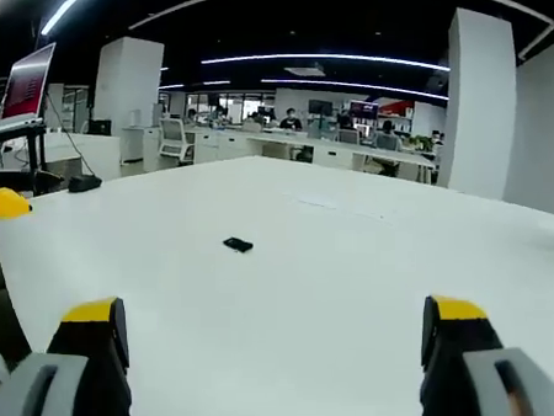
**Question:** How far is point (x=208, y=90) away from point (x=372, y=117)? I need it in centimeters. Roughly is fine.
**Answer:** 368

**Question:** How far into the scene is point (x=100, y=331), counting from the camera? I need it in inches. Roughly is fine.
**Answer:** 3

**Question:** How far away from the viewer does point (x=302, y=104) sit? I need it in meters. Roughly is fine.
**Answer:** 5.20

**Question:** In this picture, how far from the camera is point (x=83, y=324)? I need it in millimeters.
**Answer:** 72

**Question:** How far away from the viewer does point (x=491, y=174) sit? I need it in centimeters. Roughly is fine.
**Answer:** 198

